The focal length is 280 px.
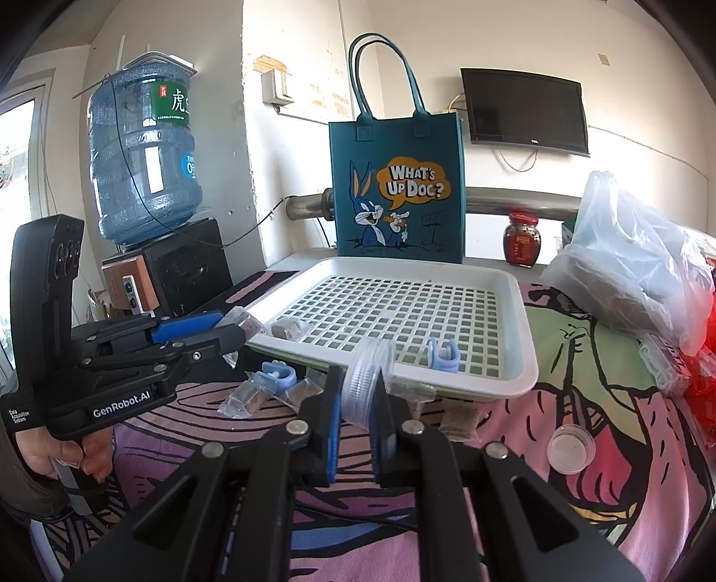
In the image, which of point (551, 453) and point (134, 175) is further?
point (134, 175)

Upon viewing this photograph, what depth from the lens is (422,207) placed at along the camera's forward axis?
0.48 m

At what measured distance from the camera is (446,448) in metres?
0.07

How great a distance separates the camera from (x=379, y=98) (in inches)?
49.71

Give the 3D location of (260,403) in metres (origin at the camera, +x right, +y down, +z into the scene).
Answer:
(-0.081, 0.086, 0.215)

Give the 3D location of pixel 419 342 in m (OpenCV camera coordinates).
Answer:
(0.065, 0.040, 0.268)

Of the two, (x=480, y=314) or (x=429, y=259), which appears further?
(x=429, y=259)

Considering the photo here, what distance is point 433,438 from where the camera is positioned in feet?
0.24

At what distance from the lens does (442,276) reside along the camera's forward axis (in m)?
0.39

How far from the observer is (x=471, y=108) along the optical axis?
1.10 meters

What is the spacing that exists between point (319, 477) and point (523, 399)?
0.659 ft

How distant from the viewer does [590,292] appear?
10.55 inches

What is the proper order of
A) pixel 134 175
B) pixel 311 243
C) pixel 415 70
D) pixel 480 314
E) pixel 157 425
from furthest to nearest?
1. pixel 415 70
2. pixel 311 243
3. pixel 134 175
4. pixel 480 314
5. pixel 157 425

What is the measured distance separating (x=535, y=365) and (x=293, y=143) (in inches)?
28.57

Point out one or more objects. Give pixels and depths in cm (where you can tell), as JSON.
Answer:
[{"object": "small clear cup", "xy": [571, 450]}, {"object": "water jug", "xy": [143, 157]}, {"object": "clear round lid", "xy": [365, 381]}, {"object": "white slotted tray", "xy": [524, 323], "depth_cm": 23.5}, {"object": "blue clip", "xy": [441, 354], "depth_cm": 22.4}]

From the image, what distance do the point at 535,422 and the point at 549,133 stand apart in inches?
62.54

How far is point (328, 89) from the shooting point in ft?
2.46

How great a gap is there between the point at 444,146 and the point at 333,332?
371mm
